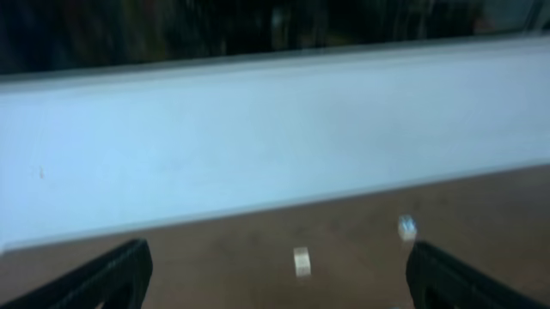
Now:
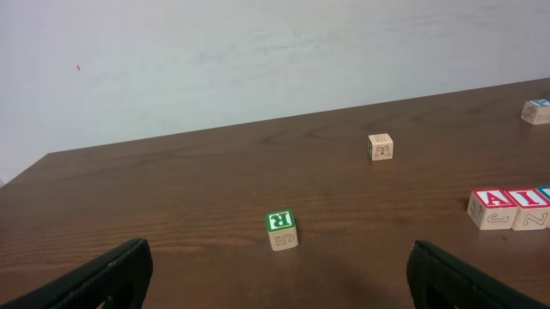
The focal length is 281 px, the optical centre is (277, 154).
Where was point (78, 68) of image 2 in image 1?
[42, 173]
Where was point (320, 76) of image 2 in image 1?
[261, 180]
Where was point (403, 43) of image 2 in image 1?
[325, 158]
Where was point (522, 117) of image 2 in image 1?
[398, 232]
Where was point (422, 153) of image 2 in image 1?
[330, 266]
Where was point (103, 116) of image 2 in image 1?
[64, 209]
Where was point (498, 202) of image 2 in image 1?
out of view
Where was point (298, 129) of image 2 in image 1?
[243, 230]
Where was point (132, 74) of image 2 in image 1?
[96, 178]
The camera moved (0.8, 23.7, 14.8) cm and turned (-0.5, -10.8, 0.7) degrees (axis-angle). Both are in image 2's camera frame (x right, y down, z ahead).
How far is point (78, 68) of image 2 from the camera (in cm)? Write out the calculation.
In image 1: (42, 173)
Lens distortion: small
Without the rotation = (42, 173) rotated by (0.5, 10.8, -0.7) degrees = (121, 171)
Shift in y = 171 - 68 = 103 px
Pixels from centre = 171 - 154 = 17 px
Depth = (focal length × move down - pixels from centre × move ahead) / shift = (281 × 23.7 - 17 × 14.8) / 103 = (6659.7 - 251.6) / 103 = 6408.1 / 103 = 62.2 cm
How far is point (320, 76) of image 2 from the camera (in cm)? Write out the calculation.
In image 1: (261, 180)
Lens distortion: small
Without the rotation = (261, 180) rotated by (0.5, 10.8, -0.7) degrees = (314, 178)
Shift in y = 178 - 76 = 102 px
Pixels from centre = 178 - 154 = 24 px
Depth = (focal length × move down - pixels from centre × move ahead) / shift = (281 × 23.7 - 24 × 14.8) / 102 = (6659.7 - 355.2) / 102 = 6304.5 / 102 = 61.8 cm
